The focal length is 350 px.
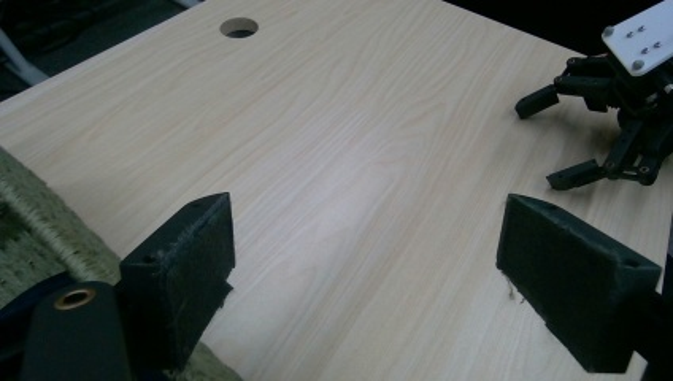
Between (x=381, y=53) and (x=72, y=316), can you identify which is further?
(x=381, y=53)

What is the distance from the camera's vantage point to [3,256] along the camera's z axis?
0.253 m

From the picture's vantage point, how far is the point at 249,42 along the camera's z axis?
432 mm

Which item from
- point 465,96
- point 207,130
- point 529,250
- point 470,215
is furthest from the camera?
point 465,96

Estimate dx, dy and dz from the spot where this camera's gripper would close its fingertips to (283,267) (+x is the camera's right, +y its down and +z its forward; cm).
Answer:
(-5.1, 5.3, 15.6)

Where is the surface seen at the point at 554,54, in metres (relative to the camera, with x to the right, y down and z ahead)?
(0.294, -0.184, 0.461)

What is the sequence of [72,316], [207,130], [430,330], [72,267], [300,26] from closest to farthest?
[72,316]
[72,267]
[430,330]
[207,130]
[300,26]

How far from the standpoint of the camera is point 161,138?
33.6 cm

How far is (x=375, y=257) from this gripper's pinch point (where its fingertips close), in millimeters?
174

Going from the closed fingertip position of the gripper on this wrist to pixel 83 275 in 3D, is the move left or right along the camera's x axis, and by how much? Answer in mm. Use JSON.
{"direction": "left", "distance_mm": 112}

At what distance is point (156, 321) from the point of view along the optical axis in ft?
0.212

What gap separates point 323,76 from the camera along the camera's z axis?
0.403 meters

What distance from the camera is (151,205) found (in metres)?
0.294

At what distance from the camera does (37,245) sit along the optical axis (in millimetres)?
259

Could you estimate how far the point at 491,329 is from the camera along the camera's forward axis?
25.3 cm

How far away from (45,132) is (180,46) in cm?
17.4

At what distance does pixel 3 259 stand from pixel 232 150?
188mm

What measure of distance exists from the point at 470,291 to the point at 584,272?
0.711ft

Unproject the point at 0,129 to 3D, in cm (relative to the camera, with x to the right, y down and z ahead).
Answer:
(-32.5, -5.9, 33.1)

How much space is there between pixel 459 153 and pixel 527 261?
0.284 metres

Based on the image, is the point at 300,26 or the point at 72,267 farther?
the point at 300,26

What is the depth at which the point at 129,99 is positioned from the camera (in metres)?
0.364

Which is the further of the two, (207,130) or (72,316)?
(207,130)

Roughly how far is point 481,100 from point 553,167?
109 millimetres

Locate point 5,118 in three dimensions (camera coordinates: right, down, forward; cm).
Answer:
(-32.8, -7.2, 33.9)

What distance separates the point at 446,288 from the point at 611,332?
0.213 metres

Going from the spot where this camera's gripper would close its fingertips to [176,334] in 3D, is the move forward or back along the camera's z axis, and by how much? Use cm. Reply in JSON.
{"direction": "back", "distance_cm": 4.7}
